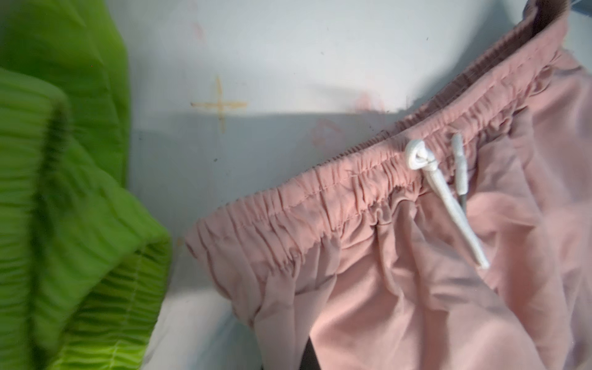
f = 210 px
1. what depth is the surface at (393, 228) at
129mm.
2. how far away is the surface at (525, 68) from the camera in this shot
159mm.
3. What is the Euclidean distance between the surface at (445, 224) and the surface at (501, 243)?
55mm.
